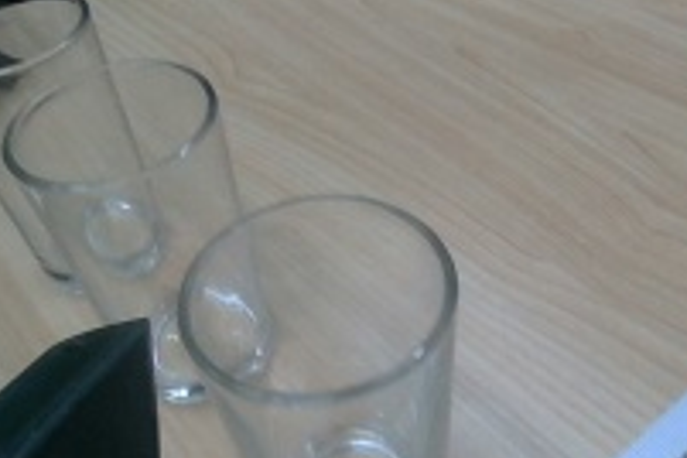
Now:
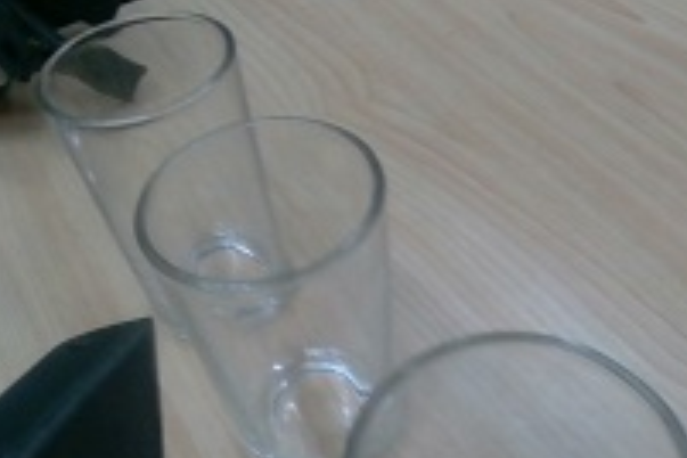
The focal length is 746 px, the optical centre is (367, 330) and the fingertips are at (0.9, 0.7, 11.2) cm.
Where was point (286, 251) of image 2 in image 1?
[157, 201]
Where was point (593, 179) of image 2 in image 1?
[436, 128]
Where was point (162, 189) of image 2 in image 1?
[26, 123]
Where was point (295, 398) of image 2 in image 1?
[176, 330]
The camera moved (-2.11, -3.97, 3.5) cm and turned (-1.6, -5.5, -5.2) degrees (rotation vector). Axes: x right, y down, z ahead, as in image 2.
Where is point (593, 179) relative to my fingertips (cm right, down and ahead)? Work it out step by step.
Match in image 1: (436, 128)
Lens distortion: small
Without the rotation = (436, 128) rotated by (1.6, 5.5, 5.2) degrees = (529, 113)
Shift in y = 113 - 179 = -66 px
Pixels from centre = 113 - 330 = -217 px
Depth = (focal length · move down - pixels from centre · move ahead) / shift = (746 · (-3.97) - (-217) · 3.5) / (-66) = (-2961.62 - (-759.5)) / (-66) = -2202.12 / (-66) = 33.4 cm
Right of the camera = (x - centre x) · depth / focal length = (593 - 367) · 33.4 / 746 = 10.1 cm
Down from the camera = (y - centre y) · depth / focal length = (179 - 330) · 33.4 / 746 = -6.8 cm
Offset = (right, down, depth) - fingertips = (10.1, -6.8, 33.4) - (0.9, 0.7, 11.2) = (9.2, -7.5, 22.2) cm
Would closing now pinch that exact spot? no
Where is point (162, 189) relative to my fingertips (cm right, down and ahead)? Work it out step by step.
Match in image 1: (26, 123)
Lens distortion: small
Without the rotation = (26, 123) rotated by (1.6, 5.5, 5.2) degrees = (127, 82)
Shift in y = 82 - 189 = -107 px
Pixels from centre = 82 - 330 = -248 px
Depth = (focal length · move down - pixels from centre · move ahead) / shift = (746 · (-3.97) - (-248) · 3.5) / (-107) = (-2961.62 - (-868)) / (-107) = -2093.62 / (-107) = 19.6 cm
Right of the camera = (x - centre x) · depth / focal length = (162 - 367) · 19.6 / 746 = -5.4 cm
Down from the camera = (y - centre y) · depth / focal length = (189 - 330) · 19.6 / 746 = -3.7 cm
Offset = (right, down, depth) - fingertips = (-5.4, -3.7, 19.6) - (0.9, 0.7, 11.2) = (-6.3, -4.4, 8.4) cm
Would closing now pinch that exact spot? no
